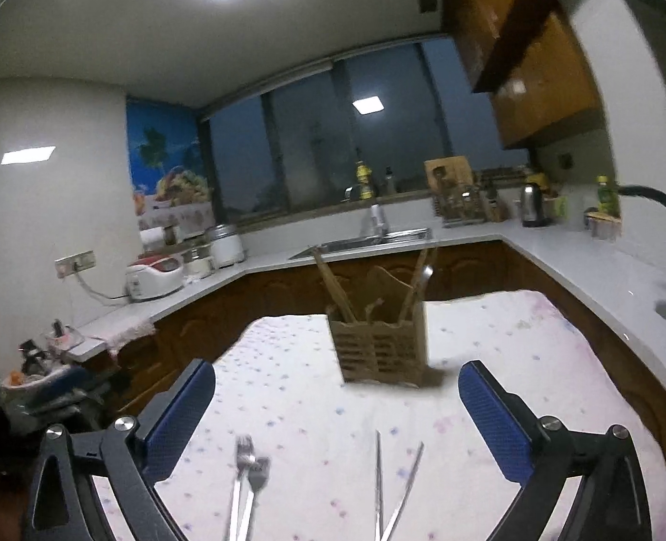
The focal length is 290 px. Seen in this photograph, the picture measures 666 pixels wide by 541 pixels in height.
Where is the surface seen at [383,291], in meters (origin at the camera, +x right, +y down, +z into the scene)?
(0.085, 0.036, 0.488)

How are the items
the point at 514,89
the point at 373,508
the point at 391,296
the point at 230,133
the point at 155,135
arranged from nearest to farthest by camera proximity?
the point at 373,508 → the point at 391,296 → the point at 514,89 → the point at 155,135 → the point at 230,133

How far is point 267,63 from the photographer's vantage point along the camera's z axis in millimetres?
1818

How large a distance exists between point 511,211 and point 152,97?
2800mm

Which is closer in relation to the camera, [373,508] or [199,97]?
[373,508]

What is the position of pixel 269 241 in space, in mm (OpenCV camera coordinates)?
(-492, -227, 2248)

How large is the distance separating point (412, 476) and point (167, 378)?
3.827 ft

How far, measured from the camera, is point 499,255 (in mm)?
1286

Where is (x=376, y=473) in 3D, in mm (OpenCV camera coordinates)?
(51, 238, 283)

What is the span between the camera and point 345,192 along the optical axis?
2.151m

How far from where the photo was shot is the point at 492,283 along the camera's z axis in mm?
1330

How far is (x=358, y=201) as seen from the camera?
1963mm

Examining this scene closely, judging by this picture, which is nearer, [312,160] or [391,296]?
[391,296]

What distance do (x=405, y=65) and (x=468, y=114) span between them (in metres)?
0.610

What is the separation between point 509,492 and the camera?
0.194 m

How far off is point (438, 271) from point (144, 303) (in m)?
1.553

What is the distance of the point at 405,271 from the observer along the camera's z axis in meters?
1.447

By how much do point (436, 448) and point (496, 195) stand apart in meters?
1.646

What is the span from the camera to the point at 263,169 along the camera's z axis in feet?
7.611

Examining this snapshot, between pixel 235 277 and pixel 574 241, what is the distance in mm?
1669

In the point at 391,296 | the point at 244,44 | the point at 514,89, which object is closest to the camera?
the point at 391,296

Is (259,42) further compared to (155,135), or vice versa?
(155,135)

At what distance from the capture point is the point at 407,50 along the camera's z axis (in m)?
1.736
